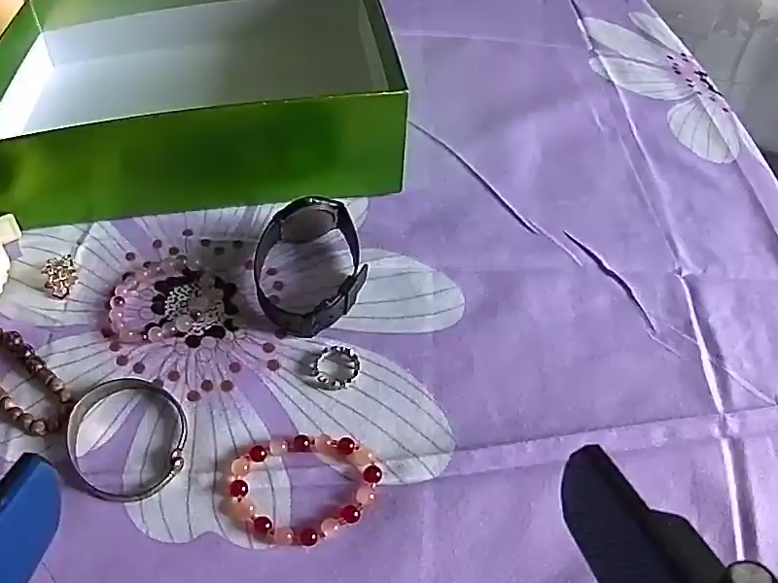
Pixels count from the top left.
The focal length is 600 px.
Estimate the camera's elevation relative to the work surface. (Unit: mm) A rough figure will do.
roughly 246 millimetres
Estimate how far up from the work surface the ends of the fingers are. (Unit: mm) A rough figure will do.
roughly 121 millimetres
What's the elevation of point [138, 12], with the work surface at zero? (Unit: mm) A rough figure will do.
roughly 43 millimetres
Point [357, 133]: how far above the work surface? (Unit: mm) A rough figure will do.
roughly 49 millimetres
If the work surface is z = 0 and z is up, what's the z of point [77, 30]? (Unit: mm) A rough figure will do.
roughly 36 millimetres
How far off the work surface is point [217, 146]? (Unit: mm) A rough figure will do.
roughly 49 millimetres
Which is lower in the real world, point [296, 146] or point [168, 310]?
point [168, 310]
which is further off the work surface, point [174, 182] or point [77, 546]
point [174, 182]
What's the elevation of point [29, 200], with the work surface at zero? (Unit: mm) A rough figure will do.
roughly 26 millimetres
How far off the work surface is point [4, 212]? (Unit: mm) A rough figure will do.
roughly 18 millimetres
